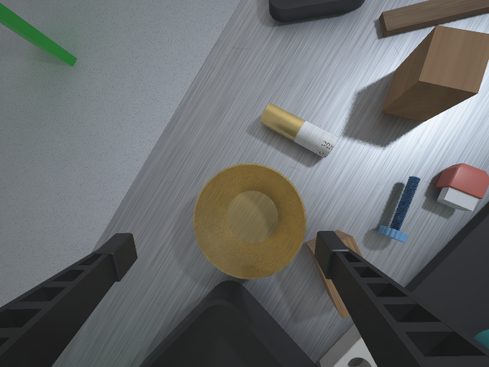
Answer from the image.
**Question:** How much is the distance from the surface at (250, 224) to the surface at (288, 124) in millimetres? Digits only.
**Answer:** 100

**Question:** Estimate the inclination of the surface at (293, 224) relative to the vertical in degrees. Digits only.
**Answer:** 32

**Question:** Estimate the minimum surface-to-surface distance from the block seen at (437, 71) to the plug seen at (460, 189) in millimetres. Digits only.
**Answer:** 44

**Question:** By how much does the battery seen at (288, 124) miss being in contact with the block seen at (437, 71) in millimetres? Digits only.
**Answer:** 51

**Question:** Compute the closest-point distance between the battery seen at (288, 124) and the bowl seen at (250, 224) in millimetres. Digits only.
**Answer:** 42

